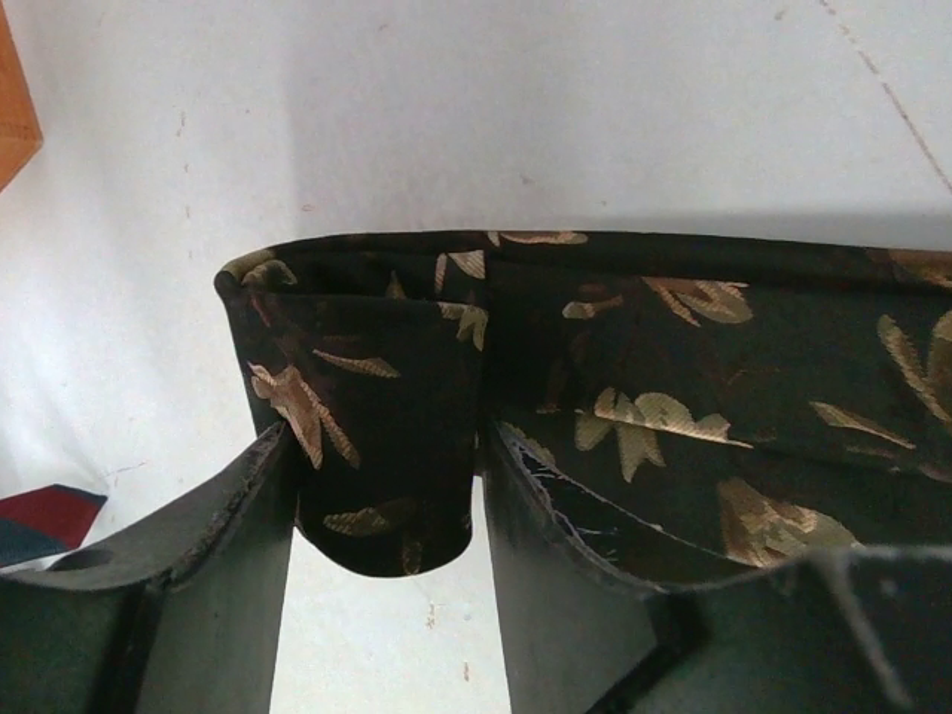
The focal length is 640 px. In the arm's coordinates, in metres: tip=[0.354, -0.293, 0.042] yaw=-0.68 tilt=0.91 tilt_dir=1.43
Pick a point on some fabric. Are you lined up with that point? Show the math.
Fabric: pixel (751, 397)
Spot straight below the gripper: (392, 434)
Error right in the image ≈ 0.072 m
Error up in the image ≈ 0.013 m
Image right, in the arm's axes = (cos(yaw), sin(yaw)) = (cos(-0.68), sin(-0.68)) = (0.778, -0.629)
Image up, in the arm's axes = (-sin(yaw), cos(yaw)) = (0.629, 0.778)
Move = error right × image right + error up × image up = 0.072 × (0.778, -0.629) + 0.013 × (0.629, 0.778) = (0.064, -0.035) m
Goal = tip + move = (0.354, -0.293) + (0.064, -0.035) = (0.418, -0.328) m
Length of the move = √(0.064² + (-0.035)²) = 0.073 m
Lined up (within 0.02 m)? 0.073 ≥ 0.02, so no
